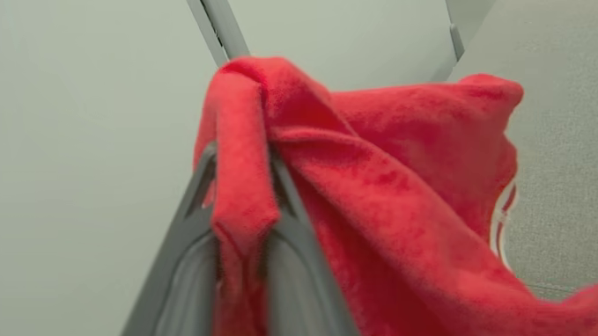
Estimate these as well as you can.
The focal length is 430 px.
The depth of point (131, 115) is 584 millimetres.
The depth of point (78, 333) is 533 millimetres.
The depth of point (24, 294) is 476 millimetres.
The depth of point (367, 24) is 1078 millimetres.
